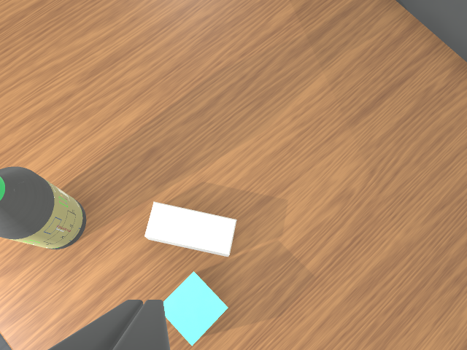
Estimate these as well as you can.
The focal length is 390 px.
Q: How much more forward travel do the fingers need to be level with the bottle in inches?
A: That'd be 8.5 inches.
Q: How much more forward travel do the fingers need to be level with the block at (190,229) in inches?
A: That'd be 12.3 inches.
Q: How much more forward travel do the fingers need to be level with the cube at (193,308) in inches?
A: That'd be 10.5 inches.
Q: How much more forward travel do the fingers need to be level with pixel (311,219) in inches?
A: That'd be 13.9 inches.
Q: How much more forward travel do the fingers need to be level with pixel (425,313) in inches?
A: That'd be 12.3 inches.
